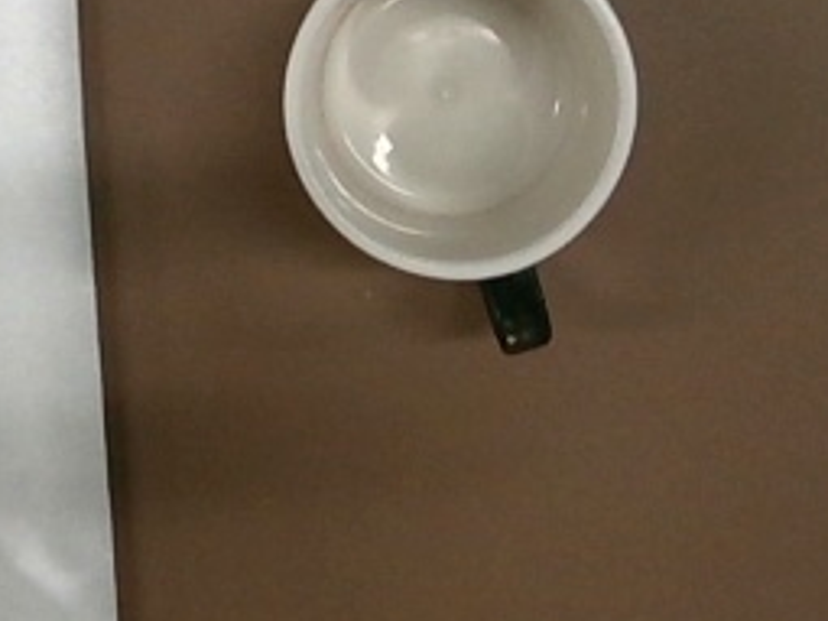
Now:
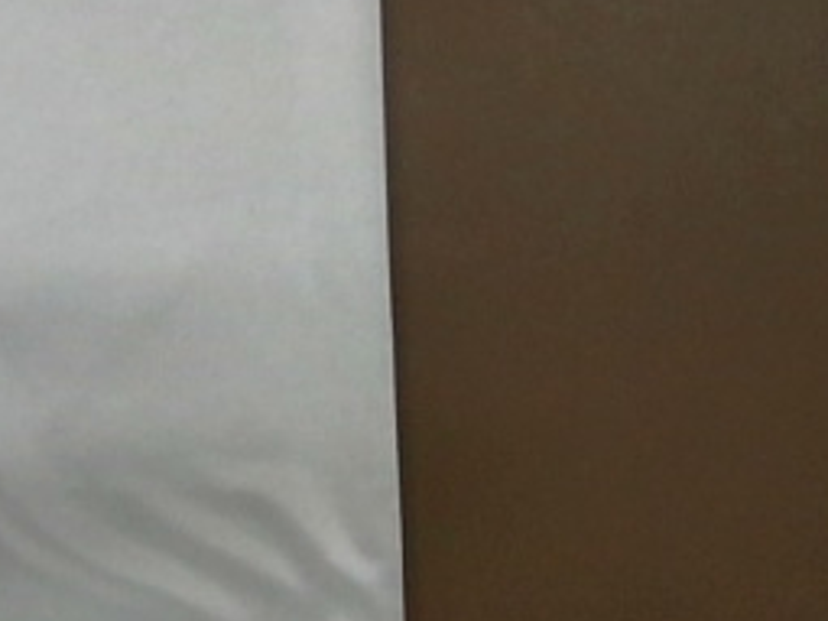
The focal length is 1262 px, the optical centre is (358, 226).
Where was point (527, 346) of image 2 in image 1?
[277, 289]
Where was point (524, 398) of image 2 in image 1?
[274, 359]
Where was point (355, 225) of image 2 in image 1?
[40, 123]
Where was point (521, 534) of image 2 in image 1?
[272, 539]
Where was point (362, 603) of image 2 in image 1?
out of view
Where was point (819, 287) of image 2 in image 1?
[679, 213]
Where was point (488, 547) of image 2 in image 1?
[229, 555]
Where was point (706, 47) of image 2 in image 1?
out of view
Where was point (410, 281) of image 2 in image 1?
[117, 199]
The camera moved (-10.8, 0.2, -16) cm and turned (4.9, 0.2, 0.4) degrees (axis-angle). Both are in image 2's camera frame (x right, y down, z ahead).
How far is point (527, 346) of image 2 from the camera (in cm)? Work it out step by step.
Same point in image 1: (277, 289)
Lens distortion: small
Without the rotation = (277, 289) rotated by (-4.9, -0.2, -0.4) degrees = (273, 399)
Shift in x = 273 - 527 = -254 px
Pixels from centre = 273 - 358 = -85 px
Depth = (focal length * move right - pixels from centre * move ahead) / shift = (1262 * (-10.8) - (-85) * (-16)) / (-254) = (-13629.6 - 1360) / (-254) = -14989.6 / (-254) = 59.0 cm
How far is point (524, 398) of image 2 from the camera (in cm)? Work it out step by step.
Same point in image 1: (274, 359)
Lens distortion: small
Without the rotation = (274, 359) rotated by (-4.9, -0.2, -0.4) degrees = (270, 470)
Shift in x = 270 - 524 = -254 px
Pixels from centre = 270 - 358 = -88 px
Depth = (focal length * move right - pixels from centre * move ahead) / shift = (1262 * (-10.8) - (-88) * (-16)) / (-254) = (-13629.6 - 1408) / (-254) = -15037.6 / (-254) = 59.2 cm
